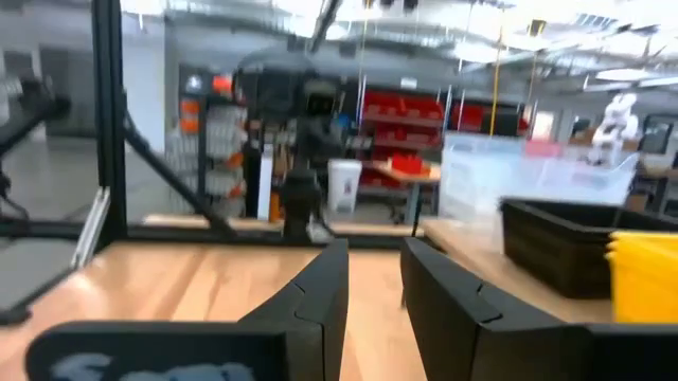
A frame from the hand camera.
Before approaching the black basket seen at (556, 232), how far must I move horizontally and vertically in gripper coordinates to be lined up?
To line the gripper up with the black basket seen at (556, 232) in its own frame, it should move 16.8cm to the right and 7.4cm down.
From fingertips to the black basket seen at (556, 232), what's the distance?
The black basket seen at (556, 232) sits 24.1cm from the gripper's fingertips.
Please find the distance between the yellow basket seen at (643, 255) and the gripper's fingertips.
The yellow basket seen at (643, 255) sits 20.4cm from the gripper's fingertips.
